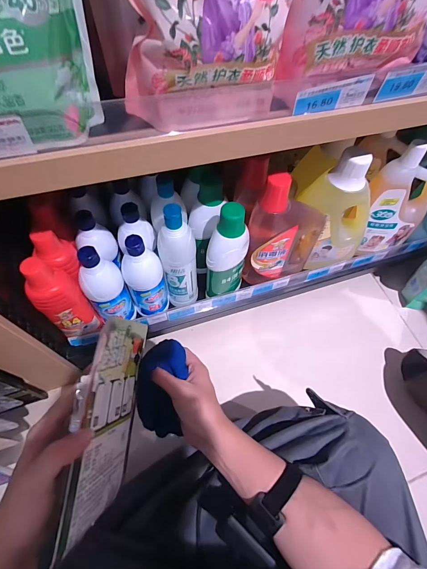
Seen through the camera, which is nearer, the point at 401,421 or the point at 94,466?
the point at 94,466

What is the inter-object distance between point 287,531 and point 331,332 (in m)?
0.498

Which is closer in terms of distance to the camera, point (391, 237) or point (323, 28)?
point (323, 28)

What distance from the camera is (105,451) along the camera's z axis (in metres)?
0.321

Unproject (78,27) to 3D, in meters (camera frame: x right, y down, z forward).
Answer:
(-0.114, -0.218, 0.251)

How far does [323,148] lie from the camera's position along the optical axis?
0.565m

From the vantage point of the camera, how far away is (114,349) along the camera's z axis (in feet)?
1.046

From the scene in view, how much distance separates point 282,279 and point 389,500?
408 mm

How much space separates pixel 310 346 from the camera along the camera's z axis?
28.61 inches

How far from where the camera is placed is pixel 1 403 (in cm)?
51.9

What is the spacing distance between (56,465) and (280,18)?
0.428 metres

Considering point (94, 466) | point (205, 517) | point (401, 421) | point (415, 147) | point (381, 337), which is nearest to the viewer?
point (94, 466)

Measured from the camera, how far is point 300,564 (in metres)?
0.313

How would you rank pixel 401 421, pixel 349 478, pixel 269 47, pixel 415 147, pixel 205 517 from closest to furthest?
1. pixel 269 47
2. pixel 349 478
3. pixel 205 517
4. pixel 415 147
5. pixel 401 421

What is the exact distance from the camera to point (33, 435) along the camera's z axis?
0.966 feet

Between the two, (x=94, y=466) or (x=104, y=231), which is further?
(x=104, y=231)

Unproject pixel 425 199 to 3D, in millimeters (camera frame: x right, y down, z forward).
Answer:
(451, -180, 622)

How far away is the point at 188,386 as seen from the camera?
0.386 metres

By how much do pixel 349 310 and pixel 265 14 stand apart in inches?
26.74

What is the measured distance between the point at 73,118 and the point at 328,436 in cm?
46.6

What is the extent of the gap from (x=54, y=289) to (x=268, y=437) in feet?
1.259

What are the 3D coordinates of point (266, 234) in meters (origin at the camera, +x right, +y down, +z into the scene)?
(0.098, -0.092, 0.548)

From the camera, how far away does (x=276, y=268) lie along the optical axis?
24.52 inches
